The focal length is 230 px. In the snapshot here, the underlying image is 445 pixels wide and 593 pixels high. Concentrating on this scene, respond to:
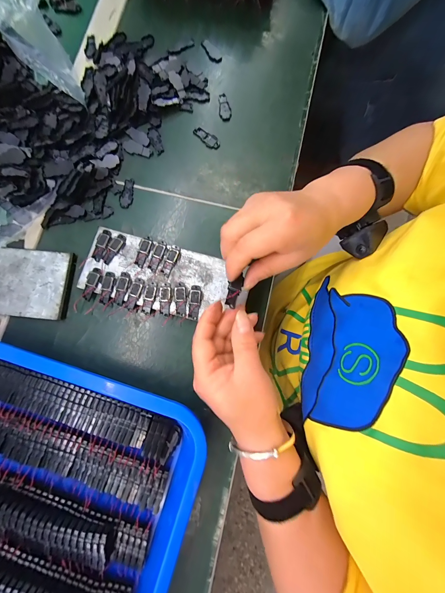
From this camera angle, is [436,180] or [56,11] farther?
[56,11]

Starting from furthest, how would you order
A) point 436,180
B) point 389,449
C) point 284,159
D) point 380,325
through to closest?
point 284,159, point 436,180, point 380,325, point 389,449

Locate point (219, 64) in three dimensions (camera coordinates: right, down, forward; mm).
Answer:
(-5, -331, 320)

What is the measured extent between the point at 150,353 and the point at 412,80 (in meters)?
0.735

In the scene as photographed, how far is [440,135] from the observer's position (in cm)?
24.3

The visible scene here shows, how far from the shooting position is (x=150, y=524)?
0.236m

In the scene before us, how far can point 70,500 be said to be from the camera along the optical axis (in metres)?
0.235

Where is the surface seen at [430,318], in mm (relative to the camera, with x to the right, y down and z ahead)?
(166, 17, 191)

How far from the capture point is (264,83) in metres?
0.320

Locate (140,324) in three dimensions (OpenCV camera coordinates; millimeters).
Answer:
(-97, 33, 272)

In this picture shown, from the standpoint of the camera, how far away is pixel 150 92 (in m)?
0.299

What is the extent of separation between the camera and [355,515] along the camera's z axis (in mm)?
181

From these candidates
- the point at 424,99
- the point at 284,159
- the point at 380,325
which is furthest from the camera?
the point at 424,99

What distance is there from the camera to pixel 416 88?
50.0cm

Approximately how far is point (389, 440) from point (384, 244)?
181 millimetres

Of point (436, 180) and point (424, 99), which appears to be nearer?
point (436, 180)

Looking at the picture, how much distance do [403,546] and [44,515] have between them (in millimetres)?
290

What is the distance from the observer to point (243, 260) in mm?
196

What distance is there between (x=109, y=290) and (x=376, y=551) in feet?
1.030

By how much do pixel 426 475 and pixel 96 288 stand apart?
1.077ft

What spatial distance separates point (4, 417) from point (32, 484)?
73 millimetres

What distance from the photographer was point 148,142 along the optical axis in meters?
0.300

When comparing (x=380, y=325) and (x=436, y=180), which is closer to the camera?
(x=380, y=325)
